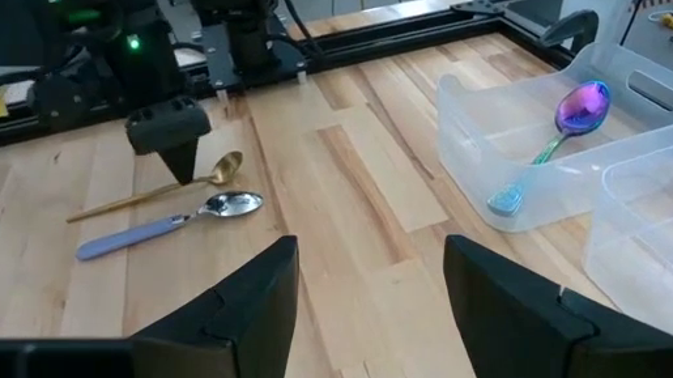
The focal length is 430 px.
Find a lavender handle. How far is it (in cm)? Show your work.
Position in the image: (127, 238)
Opposite edges: (75, 255), (184, 218)
Size in the image = sqrt((184 - 75)**2 + (255 - 218)**2) = 115 px
True size ~ 9.5 cm
Distance = focal length * true size / size in the image = 430 * 9.5 / 115 = 35.5 cm
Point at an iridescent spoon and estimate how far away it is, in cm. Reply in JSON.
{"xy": [583, 107], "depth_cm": 40.1}
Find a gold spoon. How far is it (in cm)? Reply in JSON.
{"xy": [226, 168], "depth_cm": 42.3}
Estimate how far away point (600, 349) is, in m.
0.055
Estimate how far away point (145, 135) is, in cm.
28.9
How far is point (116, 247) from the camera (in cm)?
36.6
